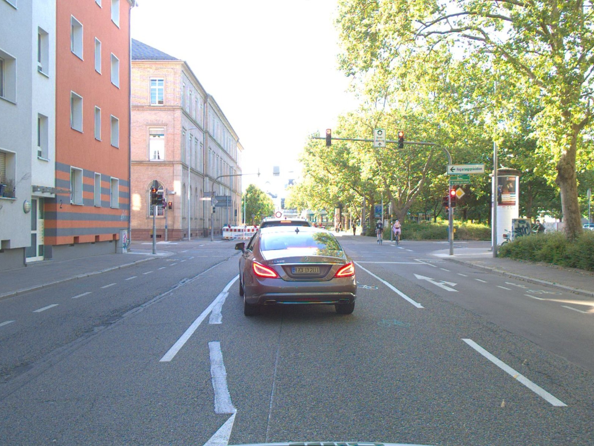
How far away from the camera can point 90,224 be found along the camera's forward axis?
81.5 feet

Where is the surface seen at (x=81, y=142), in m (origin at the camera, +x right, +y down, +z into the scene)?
(-8.54, -3.03, 23.90)

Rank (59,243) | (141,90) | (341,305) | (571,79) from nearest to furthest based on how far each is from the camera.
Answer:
(341,305) → (571,79) → (59,243) → (141,90)

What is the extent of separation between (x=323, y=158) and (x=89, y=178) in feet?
175

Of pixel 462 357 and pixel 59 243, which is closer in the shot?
pixel 462 357

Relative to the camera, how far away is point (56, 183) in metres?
21.5

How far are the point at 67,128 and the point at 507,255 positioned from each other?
1822cm

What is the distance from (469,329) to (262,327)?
3.05 meters

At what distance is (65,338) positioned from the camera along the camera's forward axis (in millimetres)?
8321

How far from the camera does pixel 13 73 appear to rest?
1829 cm

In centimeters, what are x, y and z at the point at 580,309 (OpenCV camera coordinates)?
(533, 154, 1120)

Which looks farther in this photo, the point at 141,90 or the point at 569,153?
the point at 141,90

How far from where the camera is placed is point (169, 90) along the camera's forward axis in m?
47.8

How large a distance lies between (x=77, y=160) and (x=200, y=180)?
113ft

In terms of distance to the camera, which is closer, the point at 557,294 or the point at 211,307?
the point at 211,307

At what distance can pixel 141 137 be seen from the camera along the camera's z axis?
4776cm

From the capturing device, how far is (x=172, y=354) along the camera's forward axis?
23.6ft

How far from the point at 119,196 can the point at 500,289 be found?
2005 cm

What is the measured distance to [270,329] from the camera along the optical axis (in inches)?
341

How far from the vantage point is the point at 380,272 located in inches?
747

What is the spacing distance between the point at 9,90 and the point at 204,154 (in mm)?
41656

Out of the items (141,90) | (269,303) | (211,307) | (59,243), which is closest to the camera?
(269,303)

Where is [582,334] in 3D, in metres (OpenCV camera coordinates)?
(4.14, 1.54, 8.64)
